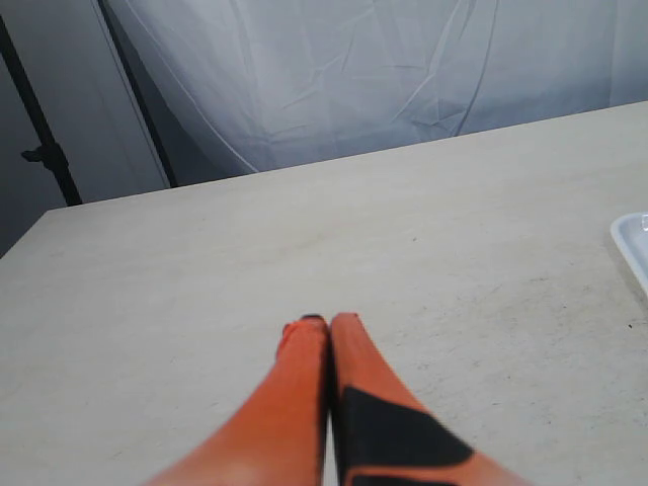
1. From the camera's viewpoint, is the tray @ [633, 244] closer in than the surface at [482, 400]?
No.
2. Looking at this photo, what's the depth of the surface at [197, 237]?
59.0 centimetres.
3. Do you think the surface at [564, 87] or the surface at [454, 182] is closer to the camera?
The surface at [454, 182].
